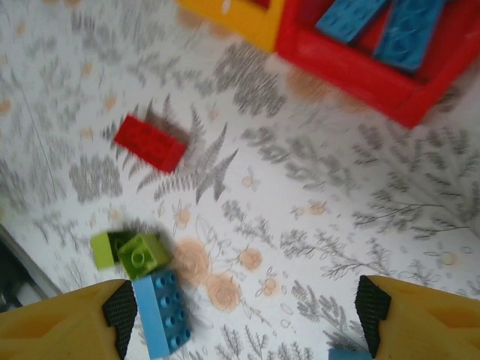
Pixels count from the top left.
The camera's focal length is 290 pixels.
Would tapping the red brick at column 150, row 142 from the right move it closer to the middle of the image? No
If you swept your eyes down from the top edge of the picture, which of the blue brick at column 161, row 311 or the red brick at column 150, row 142 would you come to first? The red brick
